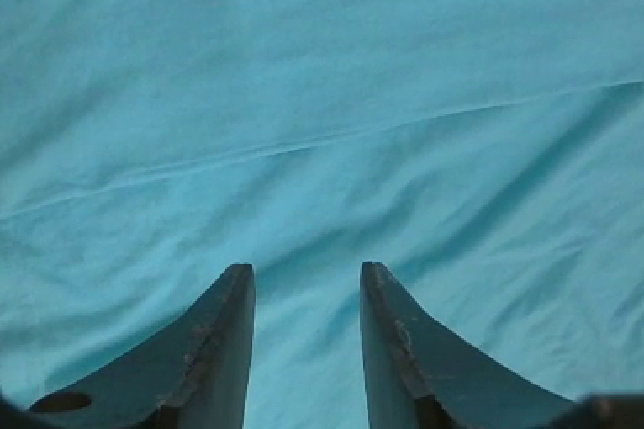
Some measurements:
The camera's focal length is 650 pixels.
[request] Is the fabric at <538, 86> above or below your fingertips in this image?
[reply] above
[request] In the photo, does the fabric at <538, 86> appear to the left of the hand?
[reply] no
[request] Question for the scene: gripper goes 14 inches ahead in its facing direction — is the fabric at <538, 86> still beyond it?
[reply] no
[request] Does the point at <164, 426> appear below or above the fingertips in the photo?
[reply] below
